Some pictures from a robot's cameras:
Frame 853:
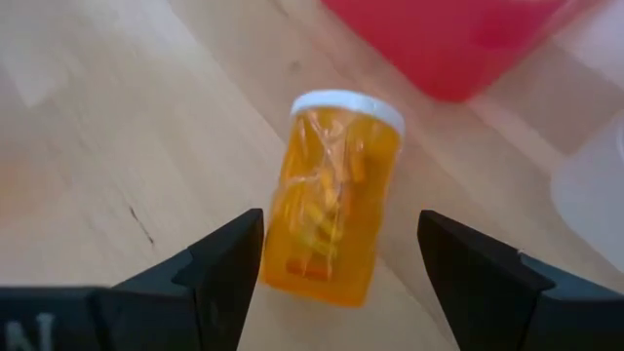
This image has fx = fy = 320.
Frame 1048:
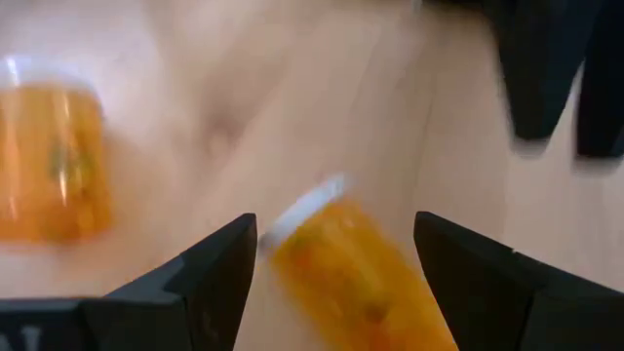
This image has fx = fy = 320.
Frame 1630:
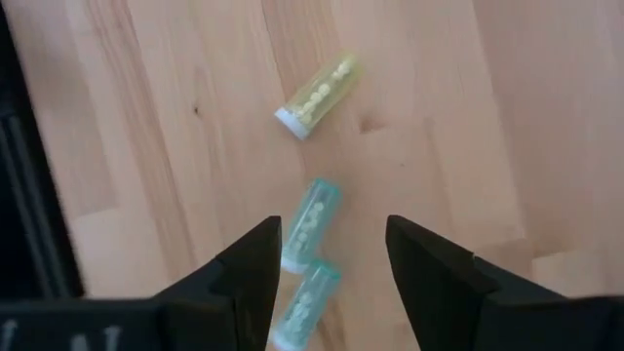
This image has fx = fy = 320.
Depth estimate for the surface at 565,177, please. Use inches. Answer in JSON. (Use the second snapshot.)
{"answer_in": 6.8}
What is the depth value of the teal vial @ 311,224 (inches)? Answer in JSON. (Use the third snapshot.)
{"answer_in": 9.0}
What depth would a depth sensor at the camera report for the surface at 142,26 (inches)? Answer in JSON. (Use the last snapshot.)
{"answer_in": 9.3}
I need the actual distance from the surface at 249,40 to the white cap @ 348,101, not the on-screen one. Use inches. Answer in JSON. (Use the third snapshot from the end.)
{"answer_in": 3.7}
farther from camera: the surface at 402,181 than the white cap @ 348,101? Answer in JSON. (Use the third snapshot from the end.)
{"answer": true}
